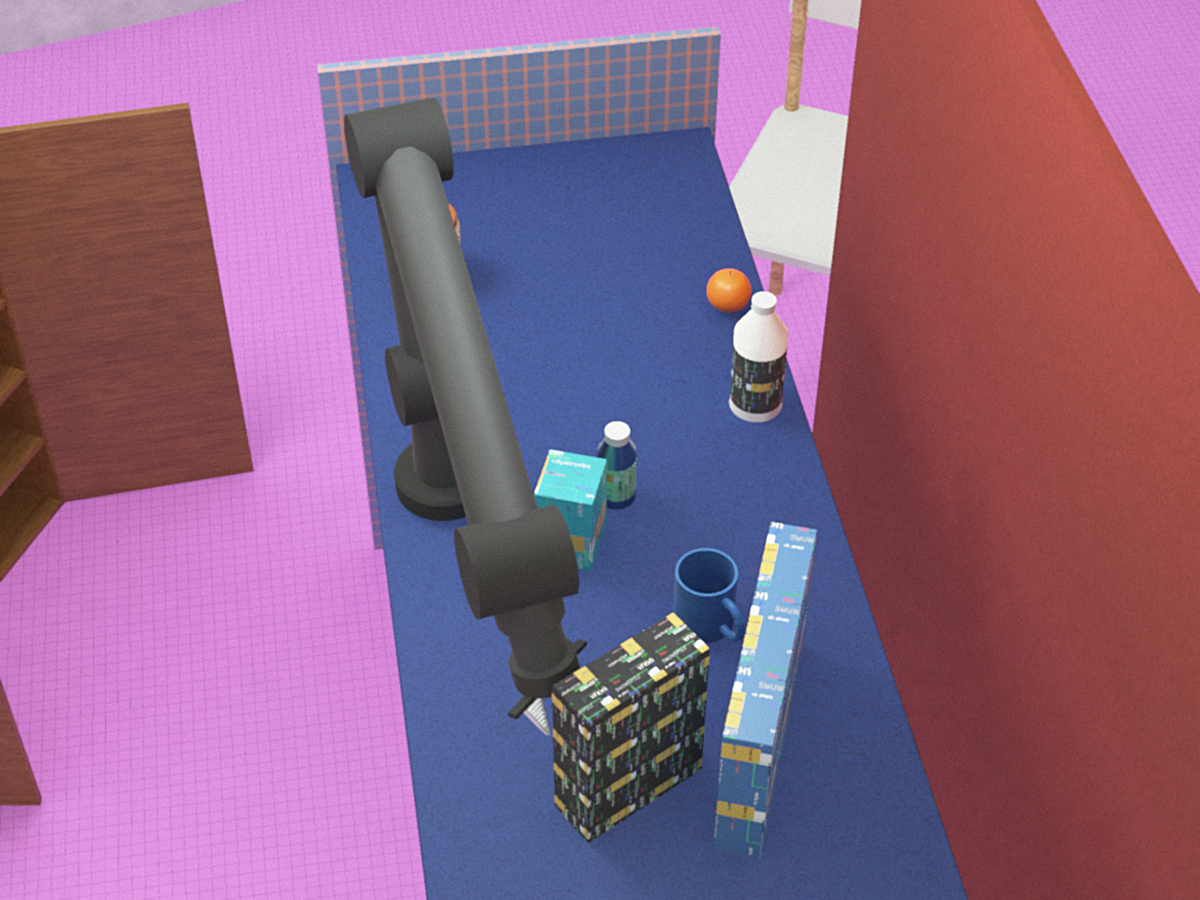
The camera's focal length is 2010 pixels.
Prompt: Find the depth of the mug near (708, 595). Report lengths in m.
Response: Approximately 2.31m.

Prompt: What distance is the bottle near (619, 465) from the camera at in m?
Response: It's 2.46m away.

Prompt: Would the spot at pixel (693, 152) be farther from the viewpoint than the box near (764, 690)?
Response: Yes

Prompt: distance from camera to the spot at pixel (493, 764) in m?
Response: Roughly 2.25m.

